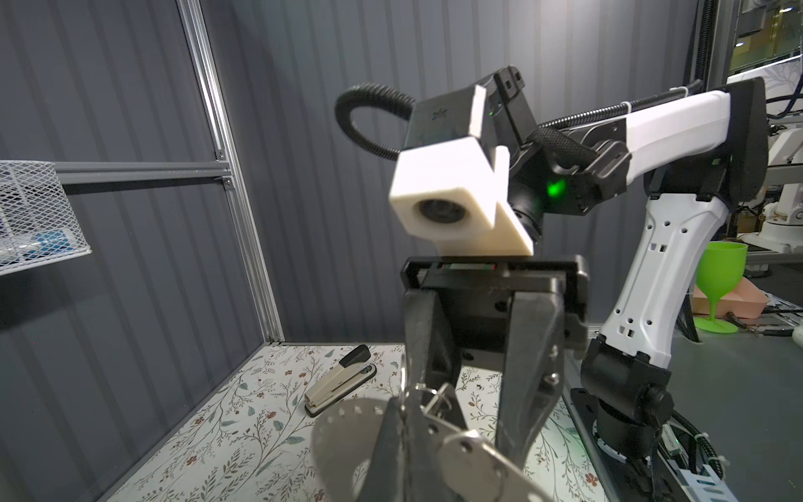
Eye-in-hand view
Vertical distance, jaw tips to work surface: 31.9 cm
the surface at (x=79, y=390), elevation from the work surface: 14.7 cm
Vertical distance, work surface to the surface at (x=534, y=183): 36.9 cm
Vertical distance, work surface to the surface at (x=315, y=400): 2.6 cm
